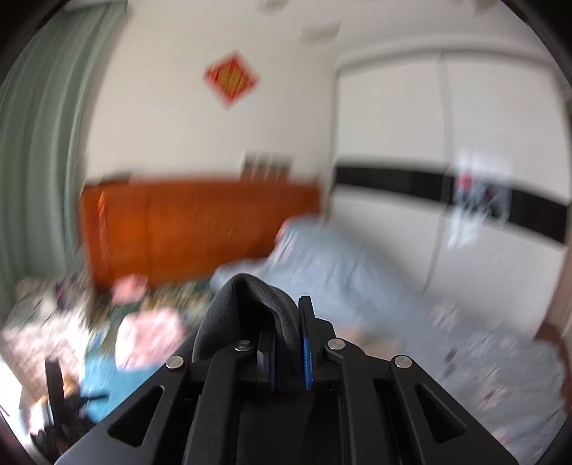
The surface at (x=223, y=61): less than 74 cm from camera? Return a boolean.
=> false
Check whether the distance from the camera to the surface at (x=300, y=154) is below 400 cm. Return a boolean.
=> true
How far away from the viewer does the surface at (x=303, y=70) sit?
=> Maybe 137.6 cm.
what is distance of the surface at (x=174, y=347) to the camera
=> 66.0 cm from the camera.
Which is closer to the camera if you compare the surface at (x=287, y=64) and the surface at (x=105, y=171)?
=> Going with the surface at (x=105, y=171).
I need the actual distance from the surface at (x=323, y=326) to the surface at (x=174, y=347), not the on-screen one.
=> Looks like 78.3 cm.
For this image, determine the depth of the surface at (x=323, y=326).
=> Approximately 8.8 cm.
